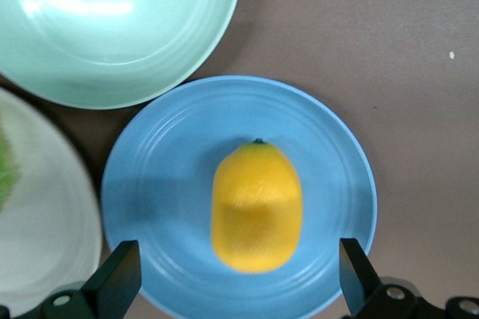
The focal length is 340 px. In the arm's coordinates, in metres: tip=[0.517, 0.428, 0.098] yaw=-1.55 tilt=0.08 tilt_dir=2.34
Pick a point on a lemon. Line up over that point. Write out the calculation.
Lemon: at (257, 207)
Going straight down, the gripper lands at: (247, 207)
Gap right in the picture: about 0.006 m
Gap up in the picture: about 0.000 m
Picture right, in the arm's axes = (cos(yaw), sin(yaw)) = (cos(-1.55), sin(-1.55)) = (0.021, -1.000)
Picture up, in the arm's axes = (-sin(yaw), cos(yaw)) = (1.000, 0.021)
Move = gap right * picture right + gap up * picture up = 0.006 * (0.021, -1.000) + 0.000 * (1.000, 0.021) = (0.000, -0.006) m
New position = tip + move = (0.517, 0.428) + (0.000, -0.006) = (0.517, 0.422) m
Length of the move = sqrt(0.000^2 + (-0.006)^2) = 0.006 m
Lined up before moving (within 0.02 m)? 0.006 < 0.02, so yes
